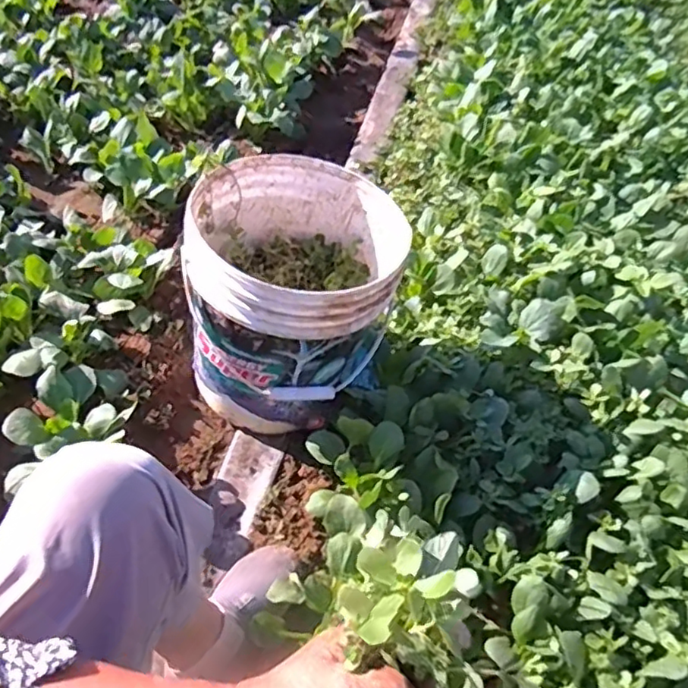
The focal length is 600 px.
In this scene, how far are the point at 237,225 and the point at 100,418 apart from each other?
371 mm

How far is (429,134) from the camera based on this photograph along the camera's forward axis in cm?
156.5

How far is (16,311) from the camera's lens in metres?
0.98

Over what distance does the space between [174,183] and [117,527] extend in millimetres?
1012

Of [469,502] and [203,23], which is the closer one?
[469,502]

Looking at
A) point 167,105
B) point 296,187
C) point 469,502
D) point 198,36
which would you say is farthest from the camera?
point 198,36

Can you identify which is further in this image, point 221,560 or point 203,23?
point 203,23

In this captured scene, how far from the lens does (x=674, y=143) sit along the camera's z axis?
5.041 feet

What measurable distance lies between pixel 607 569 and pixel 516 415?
255 mm

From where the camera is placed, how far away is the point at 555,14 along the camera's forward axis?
1936 millimetres

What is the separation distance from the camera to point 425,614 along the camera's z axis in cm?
37.0

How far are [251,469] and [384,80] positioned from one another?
1322mm

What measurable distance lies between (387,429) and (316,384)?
12.8cm

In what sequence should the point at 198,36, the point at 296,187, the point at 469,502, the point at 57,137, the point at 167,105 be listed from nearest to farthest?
the point at 469,502 → the point at 296,187 → the point at 57,137 → the point at 167,105 → the point at 198,36

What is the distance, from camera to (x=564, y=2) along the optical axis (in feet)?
6.58

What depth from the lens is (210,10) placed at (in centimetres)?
184.0

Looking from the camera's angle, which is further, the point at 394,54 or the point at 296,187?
the point at 394,54

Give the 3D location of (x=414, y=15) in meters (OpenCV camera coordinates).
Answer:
(0.214, -1.077, 2.115)

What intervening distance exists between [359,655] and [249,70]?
60.74 inches

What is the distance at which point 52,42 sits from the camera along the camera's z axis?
5.142 ft

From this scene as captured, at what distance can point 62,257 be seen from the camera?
3.601 feet

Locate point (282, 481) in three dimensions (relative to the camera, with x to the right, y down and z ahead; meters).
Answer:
(-0.105, 0.228, 0.968)

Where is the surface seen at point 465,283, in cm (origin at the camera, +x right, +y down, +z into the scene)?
(21.7, -10.8, 117.0)
